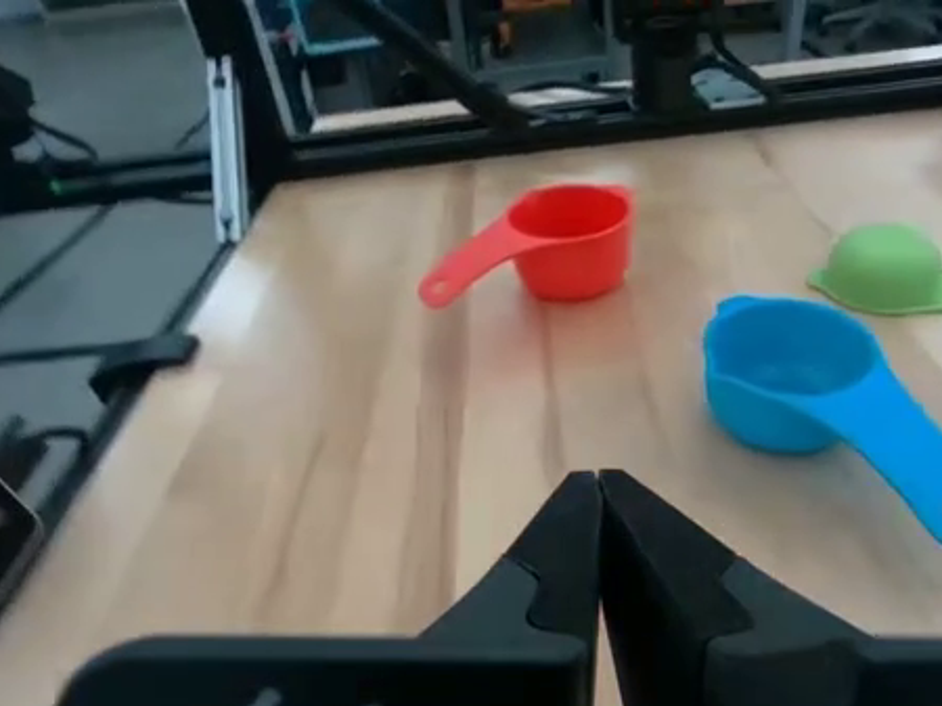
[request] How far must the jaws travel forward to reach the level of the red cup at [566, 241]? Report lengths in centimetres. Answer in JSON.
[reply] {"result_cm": 27.5}
